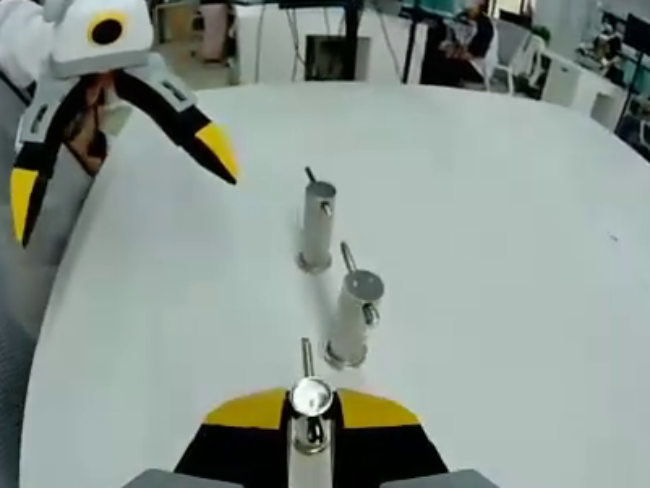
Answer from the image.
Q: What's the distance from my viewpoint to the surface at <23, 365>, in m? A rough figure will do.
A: about 0.18 metres
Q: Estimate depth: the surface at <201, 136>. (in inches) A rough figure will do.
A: about 9 inches
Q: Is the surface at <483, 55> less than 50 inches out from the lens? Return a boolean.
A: false
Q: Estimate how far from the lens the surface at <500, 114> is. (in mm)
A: about 577 millimetres
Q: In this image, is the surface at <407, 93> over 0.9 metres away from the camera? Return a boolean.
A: false
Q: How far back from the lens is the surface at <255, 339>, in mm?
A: about 201 millimetres
